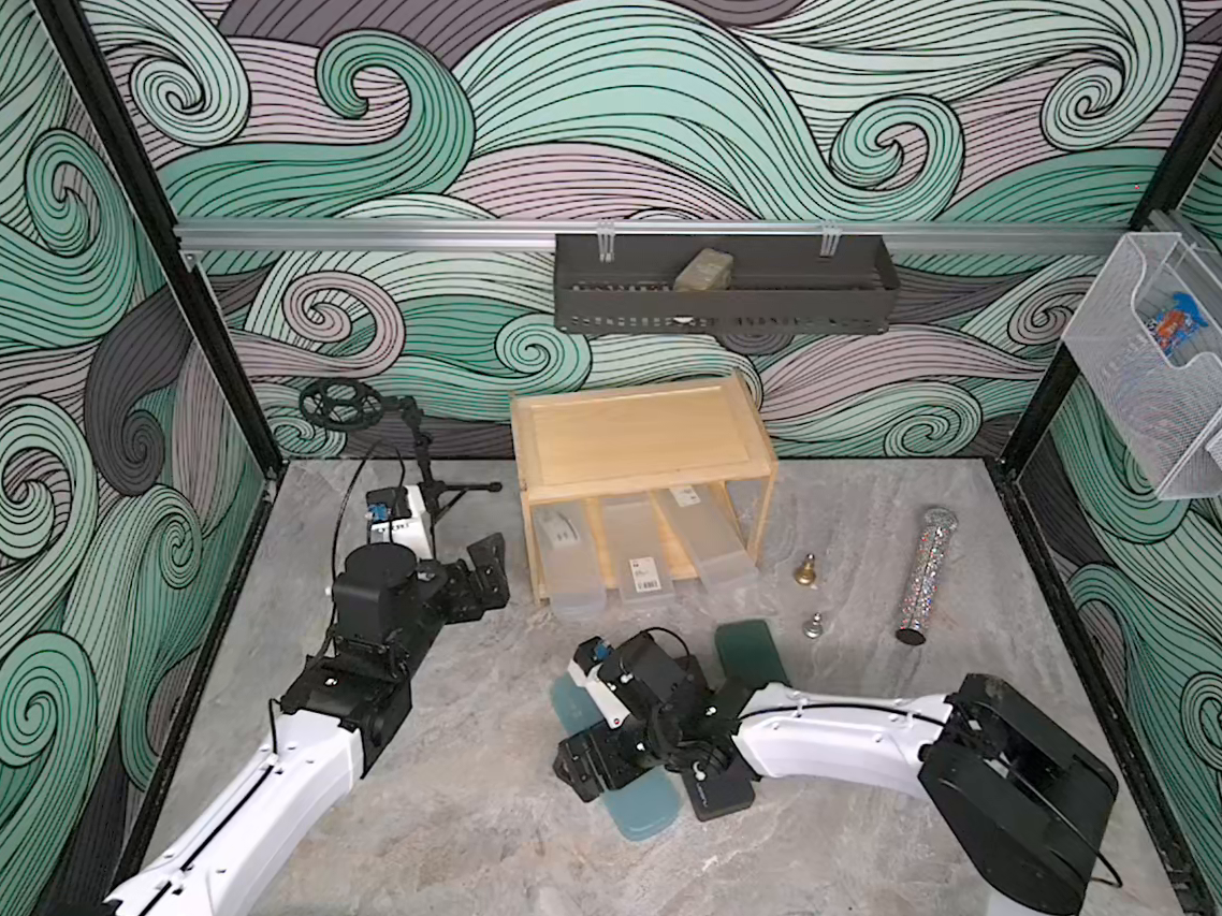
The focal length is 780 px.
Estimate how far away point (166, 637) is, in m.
0.993
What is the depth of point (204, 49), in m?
0.829
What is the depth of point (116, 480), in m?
0.896
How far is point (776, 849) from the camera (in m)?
0.856
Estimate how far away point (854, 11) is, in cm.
80.6
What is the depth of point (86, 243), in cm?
84.4
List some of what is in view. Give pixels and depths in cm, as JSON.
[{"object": "blue red packet", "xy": [1175, 324], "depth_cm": 85.4}, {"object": "beige block in tray", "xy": [708, 270], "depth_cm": 92.8}, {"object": "black mini tripod stand", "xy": [335, 403], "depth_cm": 95.0}]
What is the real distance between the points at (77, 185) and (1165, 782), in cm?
141.5
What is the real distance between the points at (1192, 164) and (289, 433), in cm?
125.3
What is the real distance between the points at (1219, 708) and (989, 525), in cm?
37.0
